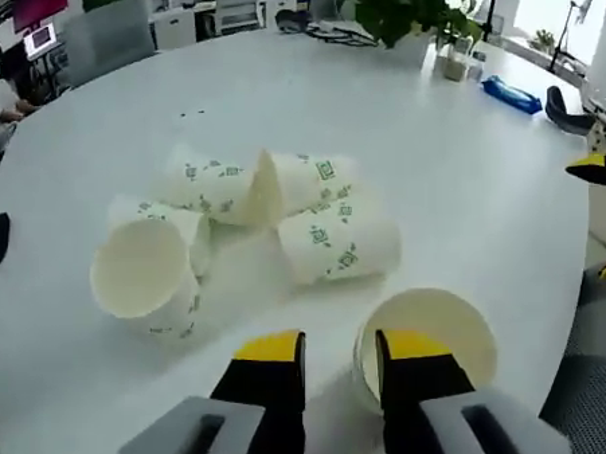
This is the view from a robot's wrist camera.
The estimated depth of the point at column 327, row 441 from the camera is 0.157 m.
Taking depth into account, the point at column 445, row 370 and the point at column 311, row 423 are 0.142 m apart.
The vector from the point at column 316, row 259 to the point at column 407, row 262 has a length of 0.102 m.
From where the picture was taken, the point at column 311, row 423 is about 0.166 m away.
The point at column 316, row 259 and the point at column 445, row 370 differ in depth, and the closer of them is the point at column 445, row 370.
